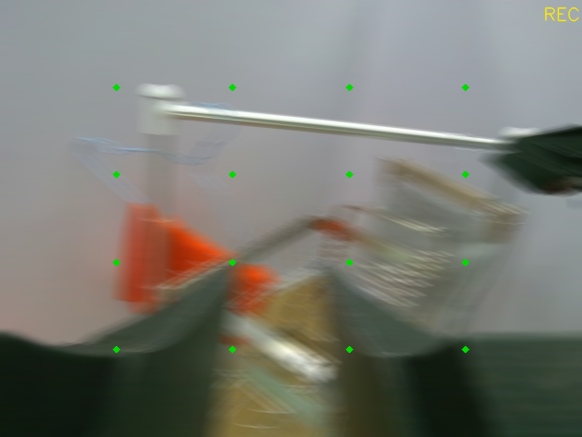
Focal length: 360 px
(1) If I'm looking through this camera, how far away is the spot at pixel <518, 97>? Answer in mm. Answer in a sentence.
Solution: Along the camera's viewing axis, the spot at pixel <518, 97> is 776 millimetres out.
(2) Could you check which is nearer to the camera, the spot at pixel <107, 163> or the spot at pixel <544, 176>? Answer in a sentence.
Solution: Comparing the spot at pixel <107, 163> and the spot at pixel <544, 176>, the smaller distance from the camera belongs to the spot at pixel <544, 176>.
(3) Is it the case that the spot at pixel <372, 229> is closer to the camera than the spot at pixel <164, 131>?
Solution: no
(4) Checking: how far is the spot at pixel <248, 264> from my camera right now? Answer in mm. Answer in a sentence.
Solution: The range from the camera to the spot at pixel <248, 264> is 601 millimetres.
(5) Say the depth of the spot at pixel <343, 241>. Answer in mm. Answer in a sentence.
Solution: The depth of the spot at pixel <343, 241> is 687 millimetres.
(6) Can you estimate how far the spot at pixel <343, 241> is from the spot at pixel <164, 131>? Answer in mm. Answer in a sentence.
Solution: The 3D distance between the spot at pixel <164, 131> and the spot at pixel <343, 241> comes to 373 millimetres.
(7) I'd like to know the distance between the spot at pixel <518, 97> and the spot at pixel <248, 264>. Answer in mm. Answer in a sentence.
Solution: A string stretched from the spot at pixel <518, 97> to the spot at pixel <248, 264> would measure 685 millimetres.
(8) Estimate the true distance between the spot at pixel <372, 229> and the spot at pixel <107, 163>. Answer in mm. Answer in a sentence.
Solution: From the spot at pixel <372, 229> to the spot at pixel <107, 163> it is 499 millimetres.
